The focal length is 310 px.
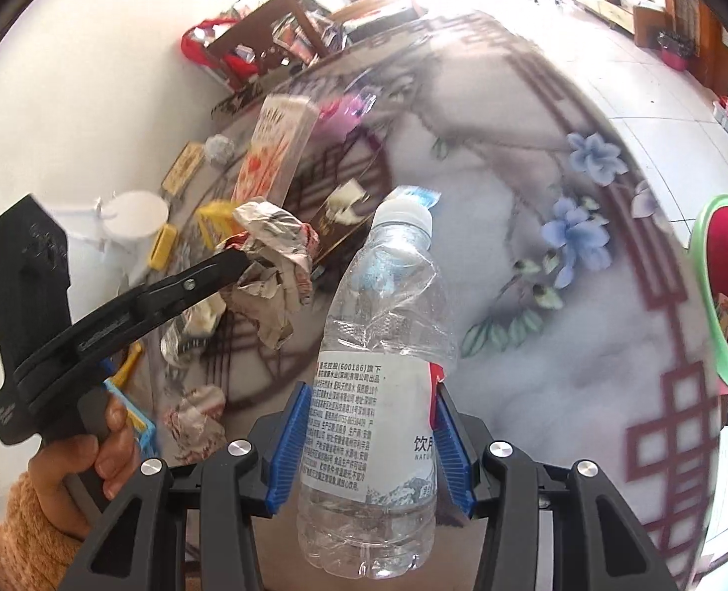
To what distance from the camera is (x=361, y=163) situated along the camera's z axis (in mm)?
313

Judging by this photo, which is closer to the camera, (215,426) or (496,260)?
(496,260)

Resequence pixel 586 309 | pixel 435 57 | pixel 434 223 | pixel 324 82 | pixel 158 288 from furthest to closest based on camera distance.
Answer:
pixel 324 82 > pixel 435 57 > pixel 434 223 > pixel 586 309 > pixel 158 288

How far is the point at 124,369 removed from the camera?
0.433m

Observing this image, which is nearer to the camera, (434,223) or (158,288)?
(158,288)

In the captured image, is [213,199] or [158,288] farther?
[213,199]

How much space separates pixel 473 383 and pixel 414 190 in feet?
0.533

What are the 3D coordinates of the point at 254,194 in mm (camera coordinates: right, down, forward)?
(-131, -122, 336)

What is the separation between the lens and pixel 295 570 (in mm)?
187

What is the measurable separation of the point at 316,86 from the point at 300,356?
475mm

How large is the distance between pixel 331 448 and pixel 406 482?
28mm

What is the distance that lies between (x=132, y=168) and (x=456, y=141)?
847mm

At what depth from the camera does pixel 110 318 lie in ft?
0.291

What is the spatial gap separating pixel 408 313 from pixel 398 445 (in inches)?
1.92

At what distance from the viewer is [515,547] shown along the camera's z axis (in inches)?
1.51

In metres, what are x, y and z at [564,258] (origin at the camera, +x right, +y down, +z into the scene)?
(0.141, -0.028, 0.182)

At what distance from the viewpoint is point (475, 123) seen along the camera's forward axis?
0.853 ft

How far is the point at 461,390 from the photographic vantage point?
18.9 cm

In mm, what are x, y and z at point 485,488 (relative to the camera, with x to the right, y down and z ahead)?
(31, 48, 61)

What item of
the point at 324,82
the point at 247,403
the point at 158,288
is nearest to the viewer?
the point at 158,288

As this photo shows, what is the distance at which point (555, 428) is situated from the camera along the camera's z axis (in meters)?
0.150

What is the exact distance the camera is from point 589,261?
0.172 metres

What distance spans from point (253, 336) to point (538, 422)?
267 millimetres
